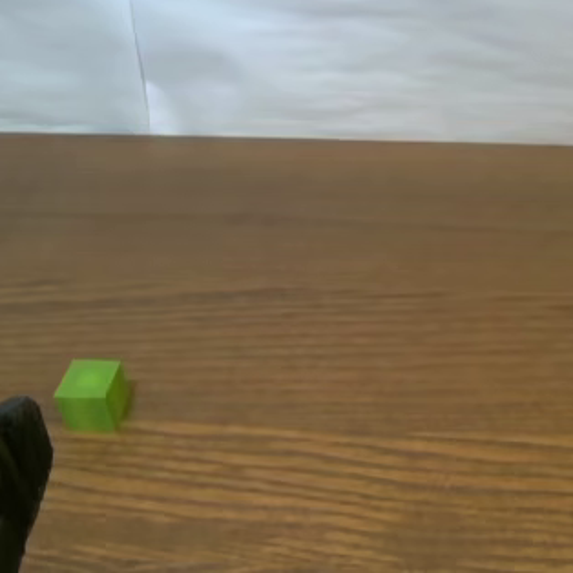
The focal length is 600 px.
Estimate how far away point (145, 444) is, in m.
0.30
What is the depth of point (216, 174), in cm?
57.0
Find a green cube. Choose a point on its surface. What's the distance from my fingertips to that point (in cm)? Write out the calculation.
Where the fingertips would meet: pixel (338, 434), depth: about 9.9 cm
Green cube: pixel (93, 387), depth: about 29.8 cm
Forward = object depth - fingertip depth = 29.8 - 9.9 = 19.9 cm
Right of the fingertips: about -12.2 cm
Down from the fingertips: about 3.8 cm
Straight-line distance = sqrt(forward^2 + right^2 + down^2) = sqrt(19.9^2 + (-12.2)^2 + 3.8^2) = 23.6 cm
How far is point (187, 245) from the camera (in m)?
0.47
